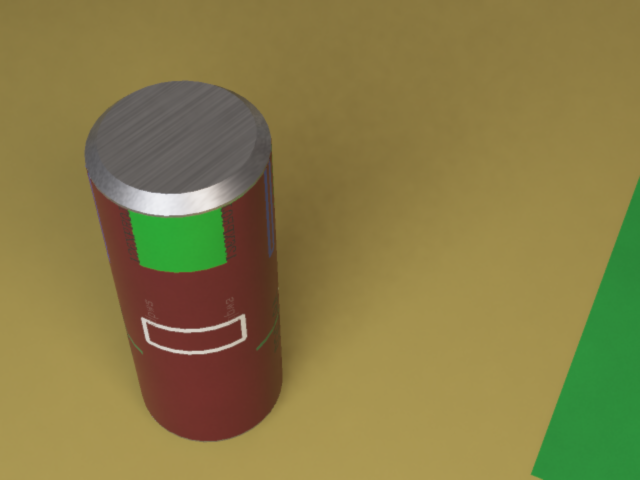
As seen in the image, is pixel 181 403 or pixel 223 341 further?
pixel 181 403

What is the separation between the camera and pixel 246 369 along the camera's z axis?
353mm

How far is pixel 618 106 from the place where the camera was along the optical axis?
0.498 metres

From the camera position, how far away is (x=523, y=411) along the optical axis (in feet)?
1.294

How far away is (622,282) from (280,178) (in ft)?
0.501

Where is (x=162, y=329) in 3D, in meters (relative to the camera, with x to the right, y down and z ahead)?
(-0.049, 0.028, 0.328)

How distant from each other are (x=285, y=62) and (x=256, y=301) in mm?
215

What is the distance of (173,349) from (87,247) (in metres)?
0.124

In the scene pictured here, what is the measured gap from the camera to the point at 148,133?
0.298 m

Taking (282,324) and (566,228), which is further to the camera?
(566,228)

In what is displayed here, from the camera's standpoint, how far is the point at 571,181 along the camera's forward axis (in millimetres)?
468

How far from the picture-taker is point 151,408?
38.1 centimetres

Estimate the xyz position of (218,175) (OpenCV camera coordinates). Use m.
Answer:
(-0.028, -0.018, 0.288)

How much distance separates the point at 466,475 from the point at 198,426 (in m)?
0.097

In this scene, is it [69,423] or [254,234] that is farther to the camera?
[69,423]

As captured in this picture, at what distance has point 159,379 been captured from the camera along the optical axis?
0.355 meters

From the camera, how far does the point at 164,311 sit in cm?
32.0

